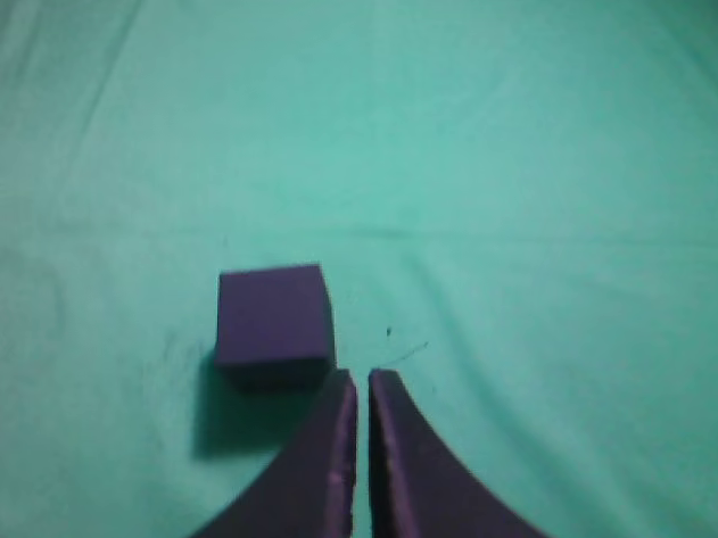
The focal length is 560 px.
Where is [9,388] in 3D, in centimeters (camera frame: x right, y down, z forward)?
(-21.4, 7.3, 35.0)

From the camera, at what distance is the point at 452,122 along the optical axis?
0.442 meters

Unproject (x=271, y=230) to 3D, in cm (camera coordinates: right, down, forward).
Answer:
(-6.3, -2.8, 39.9)

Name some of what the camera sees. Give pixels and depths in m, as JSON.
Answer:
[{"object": "block", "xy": [274, 320], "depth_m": 0.297}]

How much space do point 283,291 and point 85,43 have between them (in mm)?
424

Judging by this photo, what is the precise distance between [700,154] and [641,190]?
2.25 inches

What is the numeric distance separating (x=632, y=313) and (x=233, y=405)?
0.244m

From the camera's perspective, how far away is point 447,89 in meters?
0.465

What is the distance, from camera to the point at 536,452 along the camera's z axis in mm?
303

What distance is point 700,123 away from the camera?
16.29 inches

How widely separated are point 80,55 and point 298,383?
0.437 meters

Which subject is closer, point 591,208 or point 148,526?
point 148,526

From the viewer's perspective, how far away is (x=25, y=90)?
0.527 meters

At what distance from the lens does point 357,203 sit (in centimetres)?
40.6

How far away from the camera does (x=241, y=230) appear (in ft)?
1.318

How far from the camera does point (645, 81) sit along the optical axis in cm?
44.4

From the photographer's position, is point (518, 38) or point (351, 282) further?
point (518, 38)

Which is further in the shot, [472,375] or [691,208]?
[691,208]
